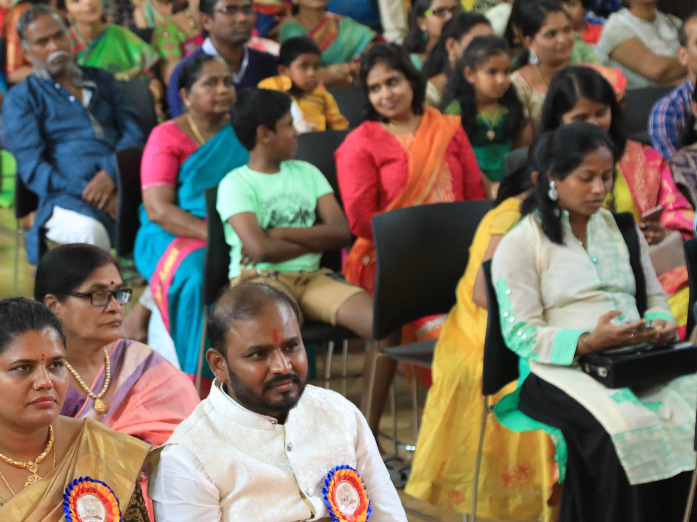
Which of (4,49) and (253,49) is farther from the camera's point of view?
(4,49)

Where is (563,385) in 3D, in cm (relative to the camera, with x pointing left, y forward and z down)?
(-52, 362, 30)

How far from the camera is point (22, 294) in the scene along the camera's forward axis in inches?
236

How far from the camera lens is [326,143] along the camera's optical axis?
17.2 ft

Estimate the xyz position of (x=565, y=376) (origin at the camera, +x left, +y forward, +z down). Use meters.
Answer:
(-0.53, 3.64, 0.28)

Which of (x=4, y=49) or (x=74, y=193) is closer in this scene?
(x=74, y=193)

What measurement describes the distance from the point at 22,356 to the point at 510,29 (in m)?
4.37

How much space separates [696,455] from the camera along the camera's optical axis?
3.50 m

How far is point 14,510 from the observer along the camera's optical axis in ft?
7.67

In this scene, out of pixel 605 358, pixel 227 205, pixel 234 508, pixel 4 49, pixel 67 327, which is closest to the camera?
pixel 234 508

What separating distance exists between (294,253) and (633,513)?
1.48 meters

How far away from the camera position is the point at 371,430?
363cm

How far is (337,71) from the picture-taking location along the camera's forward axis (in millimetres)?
6991

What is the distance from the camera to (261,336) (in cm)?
248

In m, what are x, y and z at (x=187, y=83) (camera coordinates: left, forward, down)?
(0.57, 5.22, -0.62)

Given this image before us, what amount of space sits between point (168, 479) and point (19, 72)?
187 inches

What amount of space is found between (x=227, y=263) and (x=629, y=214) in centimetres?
135

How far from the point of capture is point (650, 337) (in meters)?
3.63

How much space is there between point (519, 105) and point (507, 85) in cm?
12

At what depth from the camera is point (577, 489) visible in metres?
3.60

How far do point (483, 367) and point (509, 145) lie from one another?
180 centimetres

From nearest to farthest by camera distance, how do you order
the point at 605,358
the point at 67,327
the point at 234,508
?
the point at 234,508 → the point at 67,327 → the point at 605,358

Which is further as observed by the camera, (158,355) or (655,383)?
(655,383)
